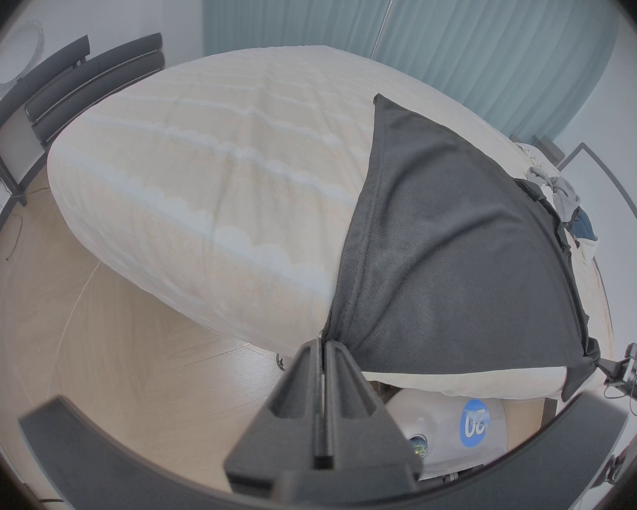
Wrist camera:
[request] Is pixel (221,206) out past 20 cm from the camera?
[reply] No
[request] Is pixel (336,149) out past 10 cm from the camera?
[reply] Yes
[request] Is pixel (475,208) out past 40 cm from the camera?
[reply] No
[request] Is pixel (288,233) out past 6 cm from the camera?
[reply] Yes
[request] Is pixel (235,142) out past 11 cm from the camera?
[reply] Yes
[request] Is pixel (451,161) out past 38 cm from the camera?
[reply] No
